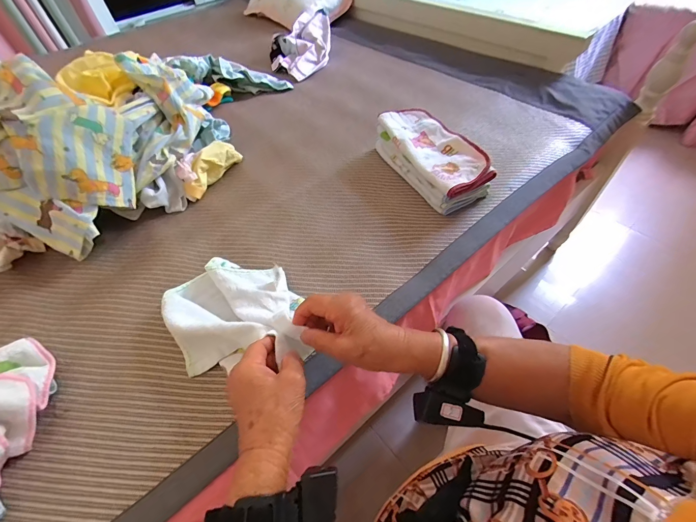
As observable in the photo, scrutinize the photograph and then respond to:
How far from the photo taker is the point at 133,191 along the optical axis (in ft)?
1.99

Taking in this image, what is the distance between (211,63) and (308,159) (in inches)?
19.38

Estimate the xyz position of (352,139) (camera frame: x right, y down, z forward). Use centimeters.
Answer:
(1.0, -28.3, 76.4)

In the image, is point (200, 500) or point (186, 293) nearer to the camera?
point (200, 500)

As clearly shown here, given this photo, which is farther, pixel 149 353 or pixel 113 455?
pixel 149 353

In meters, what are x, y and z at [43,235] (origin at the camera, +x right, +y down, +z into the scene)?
(-0.519, -0.043, 0.559)

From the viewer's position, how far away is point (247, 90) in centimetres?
94.9

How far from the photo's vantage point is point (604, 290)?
156.4cm

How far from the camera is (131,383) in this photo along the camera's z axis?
0.46 m

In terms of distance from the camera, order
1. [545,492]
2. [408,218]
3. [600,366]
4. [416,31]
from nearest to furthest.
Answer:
1. [545,492]
2. [600,366]
3. [408,218]
4. [416,31]

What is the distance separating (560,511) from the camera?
0.730ft

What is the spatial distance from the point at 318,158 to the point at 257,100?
34.7 cm

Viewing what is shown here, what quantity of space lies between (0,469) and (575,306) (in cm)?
211.7

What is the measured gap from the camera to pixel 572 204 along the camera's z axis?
1.00 metres

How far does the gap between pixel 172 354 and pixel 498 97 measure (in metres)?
0.92

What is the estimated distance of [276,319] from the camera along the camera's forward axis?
396 millimetres

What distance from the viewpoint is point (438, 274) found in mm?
530

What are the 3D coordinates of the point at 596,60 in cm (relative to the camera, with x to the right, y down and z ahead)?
(108.5, -87.4, 143.0)

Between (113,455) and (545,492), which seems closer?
(545,492)

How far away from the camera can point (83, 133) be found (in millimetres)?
550

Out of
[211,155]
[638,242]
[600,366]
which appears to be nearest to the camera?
[600,366]

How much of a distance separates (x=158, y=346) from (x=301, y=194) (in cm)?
37.2

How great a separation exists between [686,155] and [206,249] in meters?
2.01
